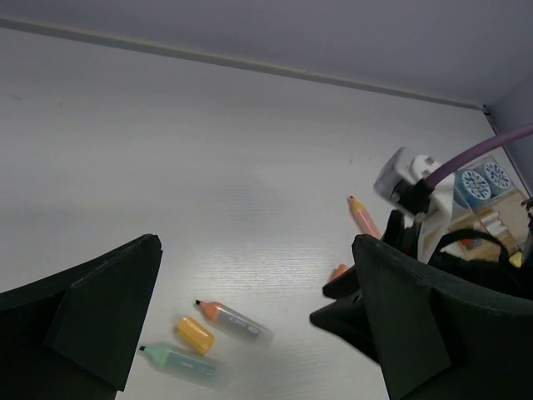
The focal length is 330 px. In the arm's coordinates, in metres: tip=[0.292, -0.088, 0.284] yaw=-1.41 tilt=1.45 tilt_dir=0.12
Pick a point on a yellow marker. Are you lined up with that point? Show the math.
Yellow marker: pixel (196, 337)
Going straight down, the gripper lands at: (190, 335)
Offset right in the picture ≈ 0.007 m
Offset up in the picture ≈ -0.001 m
Picture right, in the arm's axes = (cos(yaw), sin(yaw)) = (cos(-1.41), sin(-1.41)) = (0.160, -0.987)
Picture up, in the arm's axes = (-sin(yaw), cos(yaw)) = (0.987, 0.160)
Move = offset right * picture right + offset up * picture up = 0.007 * (0.160, -0.987) + (-0.001) * (0.987, 0.160) = (0.000, -0.007) m
Target = tip + move = (0.292, -0.088) + (0.000, -0.007) = (0.292, -0.095) m
Distance to move = sqrt(0.000^2 + (-0.007)^2) = 0.007 m
Lined up (within 0.02 m)? 0.007 < 0.02, so yes
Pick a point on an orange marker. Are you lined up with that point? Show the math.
Orange marker: pixel (237, 325)
Going straight down, the gripper lands at: (190, 335)
Offset right in the picture ≈ 0.054 m
Offset up in the picture ≈ 0.015 m
Picture right, in the arm's axes = (cos(yaw), sin(yaw)) = (cos(-1.41), sin(-1.41)) = (0.160, -0.987)
Picture up, in the arm's axes = (-sin(yaw), cos(yaw)) = (0.987, 0.160)
Move = offset right * picture right + offset up * picture up = 0.054 * (0.160, -0.987) + 0.015 * (0.987, 0.160) = (0.023, -0.051) m
Target = tip + move = (0.292, -0.088) + (0.023, -0.051) = (0.315, -0.139) m
Distance to move = sqrt(0.023^2 + (-0.051)^2) = 0.056 m
Lined up (within 0.02 m)? 0.056 >= 0.02, so no
